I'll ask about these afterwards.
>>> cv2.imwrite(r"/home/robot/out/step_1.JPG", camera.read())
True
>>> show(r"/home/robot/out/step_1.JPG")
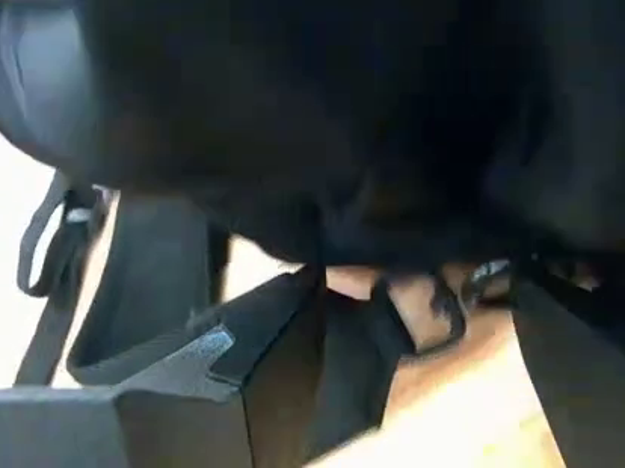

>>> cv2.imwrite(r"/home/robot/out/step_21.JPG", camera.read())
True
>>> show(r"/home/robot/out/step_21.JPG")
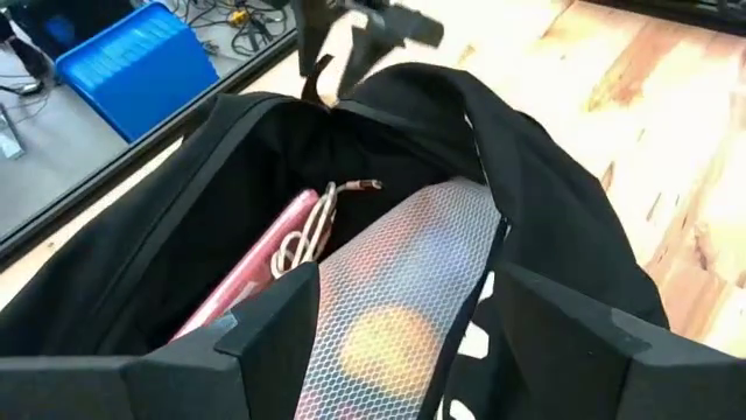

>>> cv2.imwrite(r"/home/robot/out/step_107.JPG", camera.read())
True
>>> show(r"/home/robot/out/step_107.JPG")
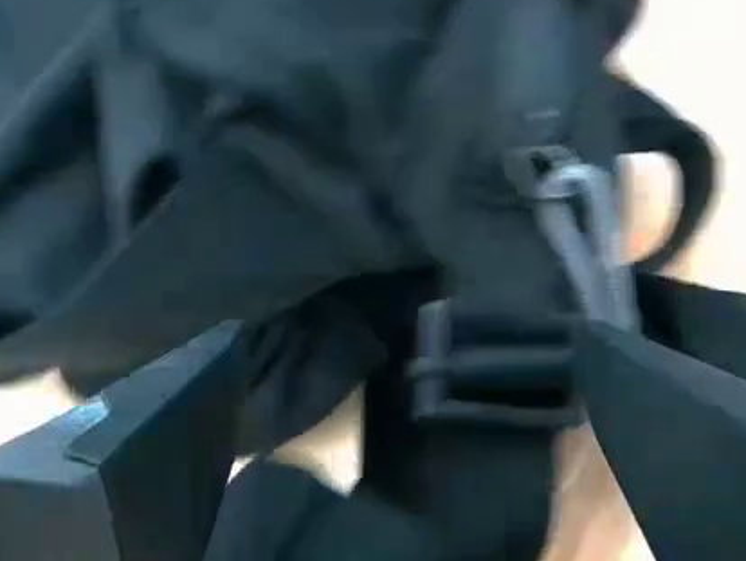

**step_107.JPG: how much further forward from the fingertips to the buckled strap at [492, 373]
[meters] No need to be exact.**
0.01m

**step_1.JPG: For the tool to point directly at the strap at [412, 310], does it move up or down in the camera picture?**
down

